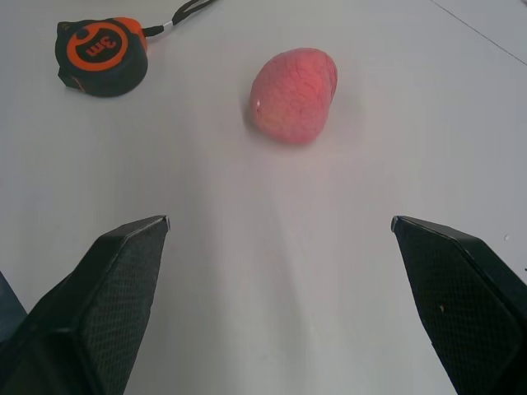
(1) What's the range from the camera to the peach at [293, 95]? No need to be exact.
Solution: about 0.20 m
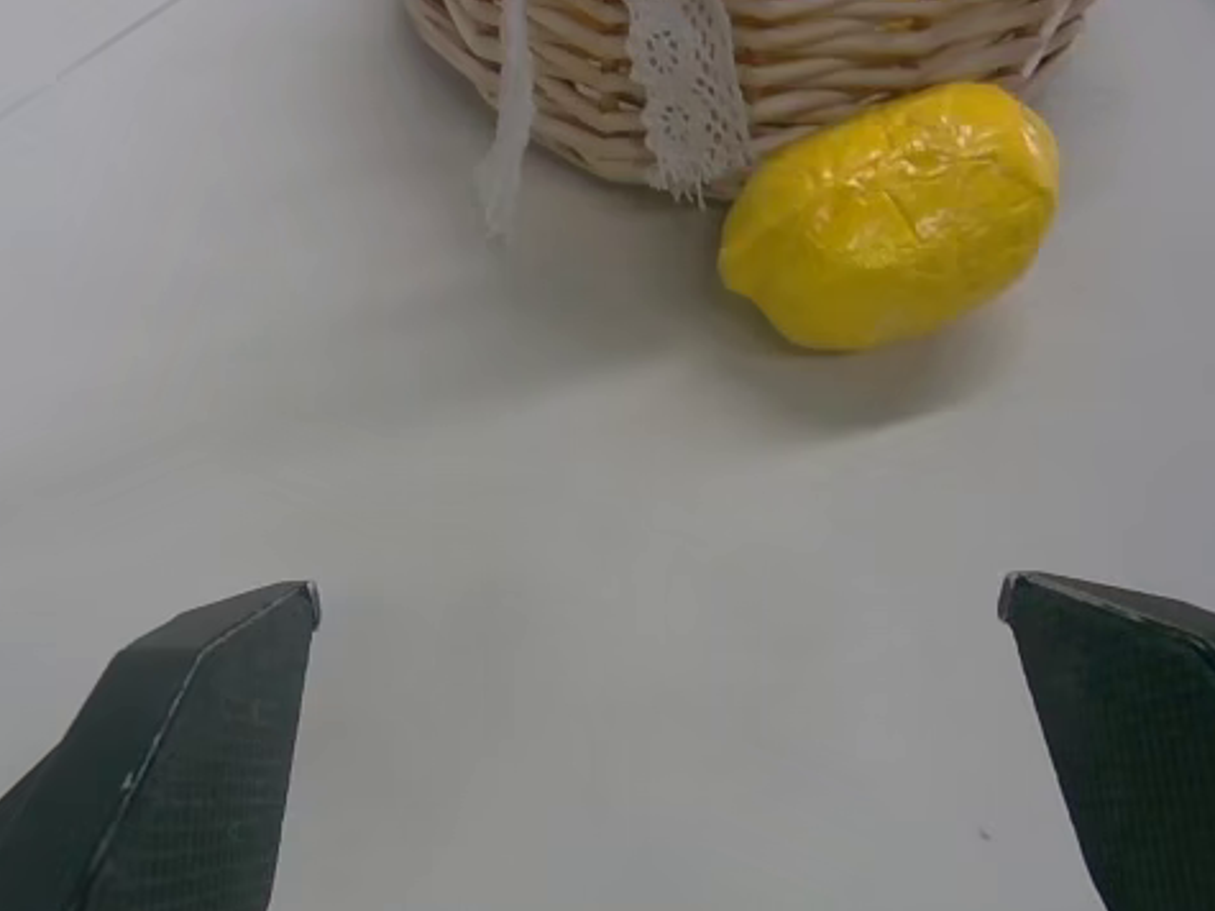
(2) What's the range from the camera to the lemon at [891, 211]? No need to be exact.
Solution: about 0.21 m
